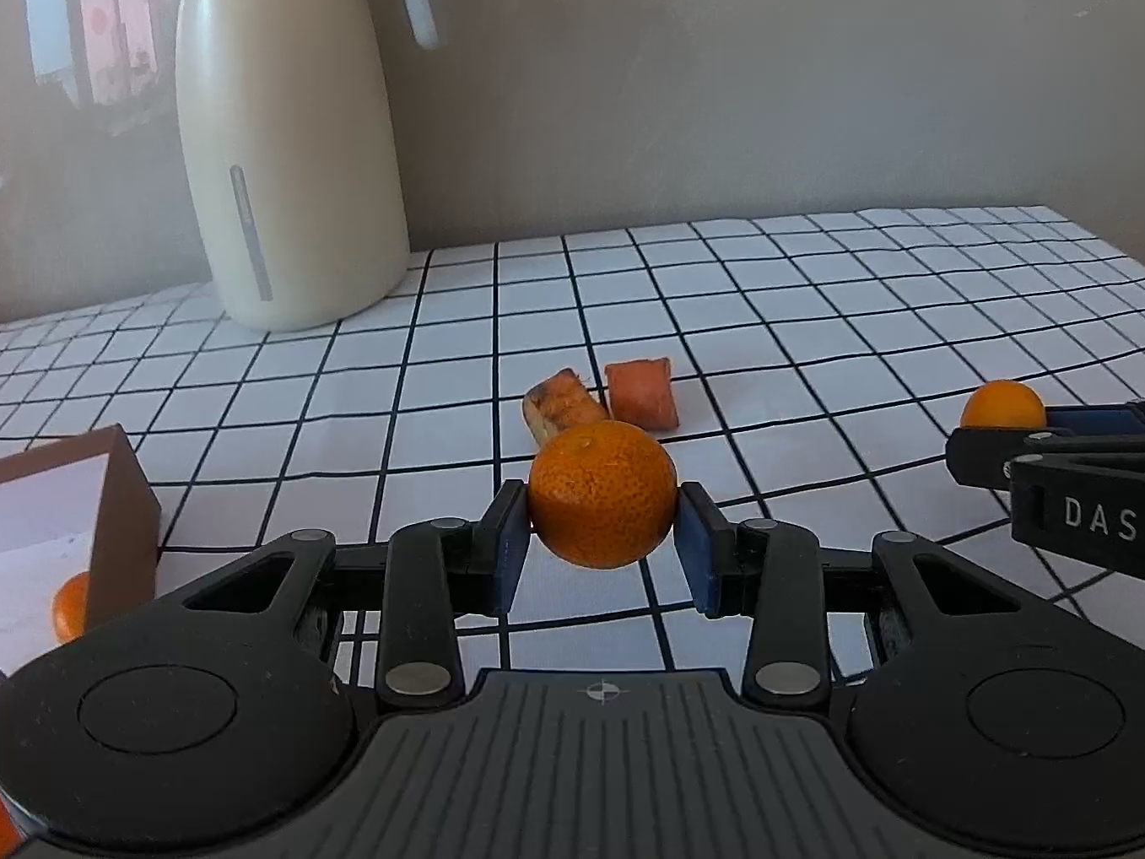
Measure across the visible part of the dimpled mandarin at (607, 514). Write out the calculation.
Actual size ≈ 3.6 cm
Opposite edges: (587, 423), (620, 567)
Apparent size = √((620 − 587)² + (567 − 423)²) = 148 px
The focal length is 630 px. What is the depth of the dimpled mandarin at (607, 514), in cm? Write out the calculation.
Distance = focal length × actual size / apparent size = 630 × 3.6 / 148 = 15.3 cm
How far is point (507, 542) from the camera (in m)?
0.116
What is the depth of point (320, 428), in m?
0.271
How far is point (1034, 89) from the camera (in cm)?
45.7
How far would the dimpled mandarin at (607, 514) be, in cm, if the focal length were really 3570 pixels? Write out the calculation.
Distance = focal length × actual size / apparent size = 3570 × 3.6 / 148 = 86.8 cm
